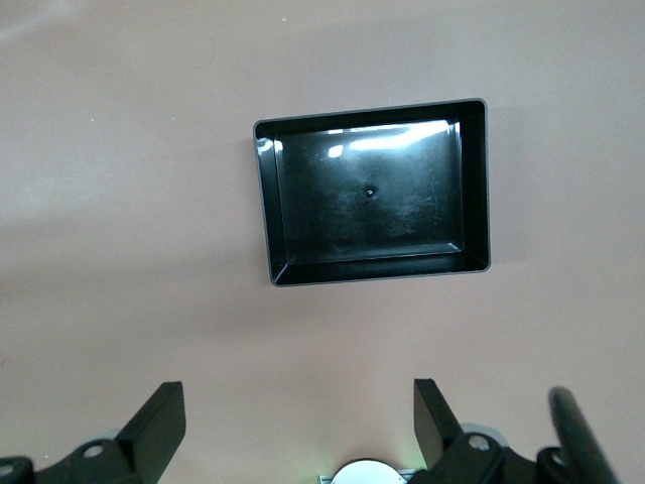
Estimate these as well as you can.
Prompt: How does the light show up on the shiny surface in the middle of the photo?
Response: As bright white reflections

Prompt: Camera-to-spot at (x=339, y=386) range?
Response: 0.716 m.

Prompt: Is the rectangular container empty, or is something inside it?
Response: The rectangular container is empty.

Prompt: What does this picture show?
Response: A black rectangular tray sits on a plain pale surface, with the dark fingers of a gripper visible along the bottom edge.

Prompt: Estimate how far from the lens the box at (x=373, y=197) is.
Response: 0.648 m.

